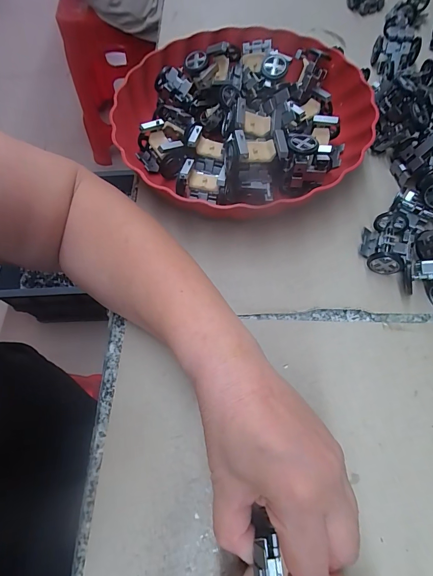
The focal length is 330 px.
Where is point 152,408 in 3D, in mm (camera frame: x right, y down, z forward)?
(-48, 90, 250)

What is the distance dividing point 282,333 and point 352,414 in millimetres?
78

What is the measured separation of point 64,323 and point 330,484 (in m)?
1.15

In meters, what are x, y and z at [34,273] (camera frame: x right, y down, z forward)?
(-0.552, -0.044, 1.006)

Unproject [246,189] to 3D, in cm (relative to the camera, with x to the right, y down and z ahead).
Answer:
(2.6, -8.7, 29.5)

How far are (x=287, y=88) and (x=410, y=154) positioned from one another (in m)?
0.13

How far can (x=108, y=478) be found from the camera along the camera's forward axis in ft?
0.77

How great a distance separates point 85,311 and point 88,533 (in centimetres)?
88.1

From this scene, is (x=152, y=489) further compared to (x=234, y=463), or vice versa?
(x=152, y=489)

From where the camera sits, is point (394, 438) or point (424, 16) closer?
point (394, 438)

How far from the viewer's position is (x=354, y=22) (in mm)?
468

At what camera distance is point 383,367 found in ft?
0.85

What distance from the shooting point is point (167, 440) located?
241 mm

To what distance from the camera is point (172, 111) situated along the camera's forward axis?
1.110 ft

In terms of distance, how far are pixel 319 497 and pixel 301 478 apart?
0.01 metres

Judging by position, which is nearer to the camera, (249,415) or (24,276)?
(249,415)

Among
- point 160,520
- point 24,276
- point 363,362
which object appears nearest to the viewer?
point 160,520

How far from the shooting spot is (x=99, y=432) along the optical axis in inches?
9.71

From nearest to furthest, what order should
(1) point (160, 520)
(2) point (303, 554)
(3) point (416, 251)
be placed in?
(2) point (303, 554) → (1) point (160, 520) → (3) point (416, 251)

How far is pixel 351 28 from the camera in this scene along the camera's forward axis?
47.4 cm

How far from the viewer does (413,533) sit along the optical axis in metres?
0.21

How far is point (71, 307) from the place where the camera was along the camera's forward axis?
1.01 meters

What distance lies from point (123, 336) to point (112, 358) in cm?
1.9
